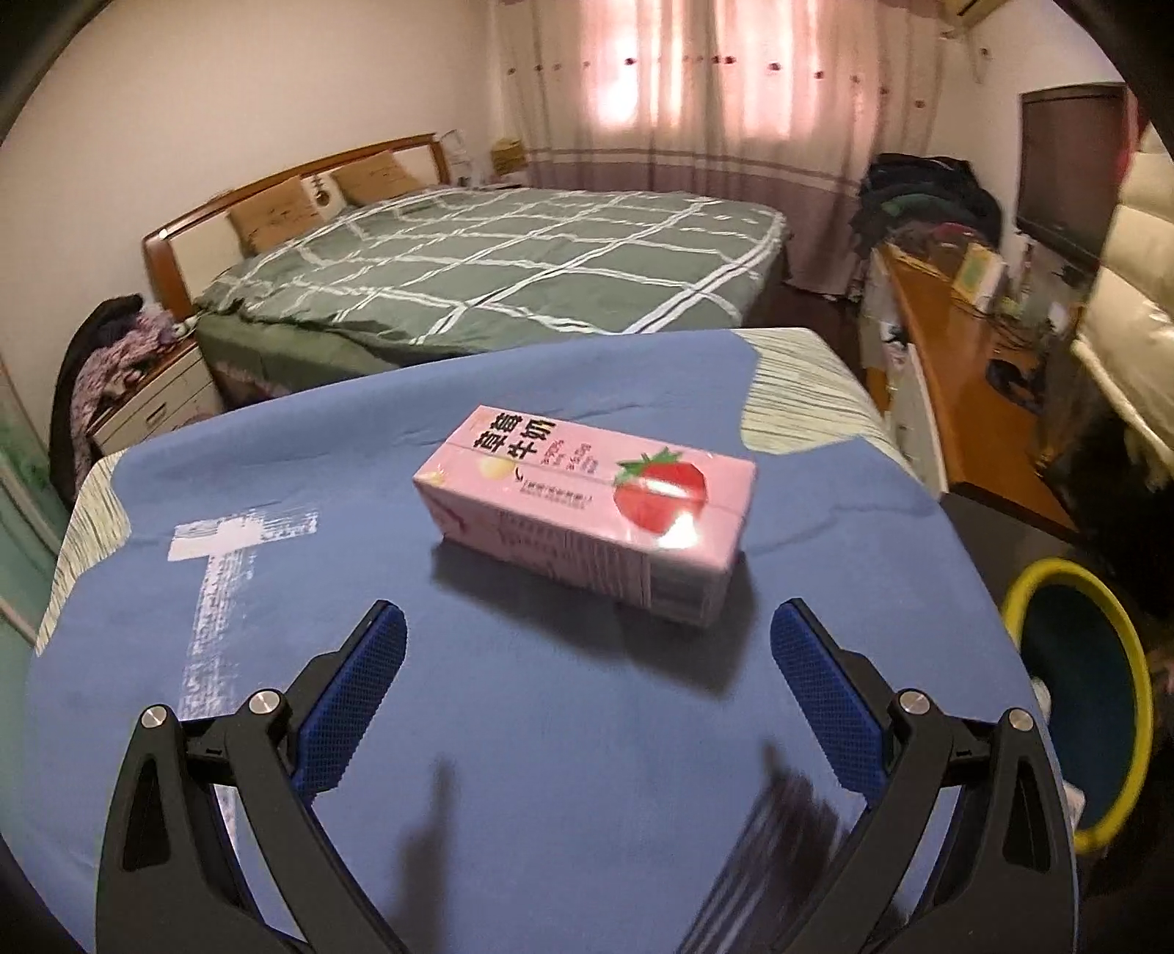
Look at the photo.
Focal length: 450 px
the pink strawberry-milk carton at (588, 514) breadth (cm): 5.9
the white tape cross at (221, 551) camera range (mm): 190
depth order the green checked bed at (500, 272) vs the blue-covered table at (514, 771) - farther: green checked bed
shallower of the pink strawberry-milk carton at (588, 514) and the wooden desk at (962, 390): pink strawberry-milk carton
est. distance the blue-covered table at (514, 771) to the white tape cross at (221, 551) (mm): 199
